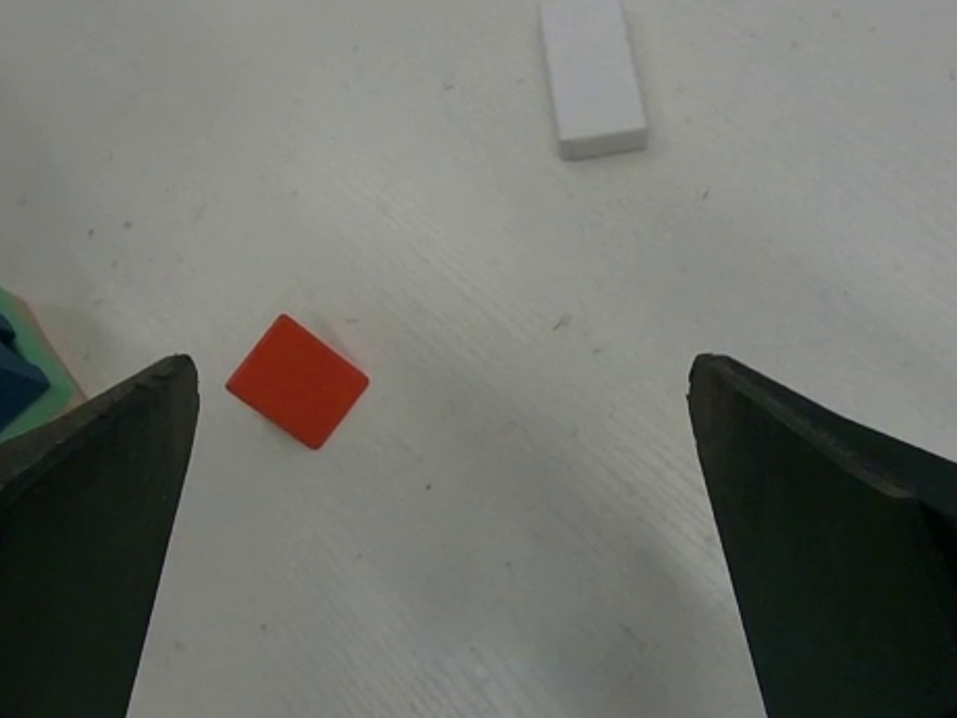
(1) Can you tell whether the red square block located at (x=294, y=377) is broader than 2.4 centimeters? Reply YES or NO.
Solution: YES
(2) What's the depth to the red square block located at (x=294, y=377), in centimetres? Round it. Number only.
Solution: 26
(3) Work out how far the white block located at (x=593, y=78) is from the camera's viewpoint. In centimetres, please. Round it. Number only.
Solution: 29
